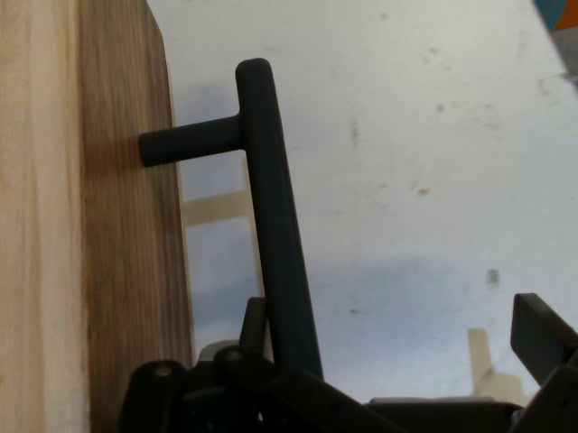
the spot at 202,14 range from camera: 31.7 centimetres
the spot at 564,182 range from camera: 25.6 centimetres
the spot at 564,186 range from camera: 25.5 centimetres
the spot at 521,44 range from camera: 28.5 centimetres
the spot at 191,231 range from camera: 27.0 centimetres
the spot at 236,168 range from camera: 27.9 centimetres
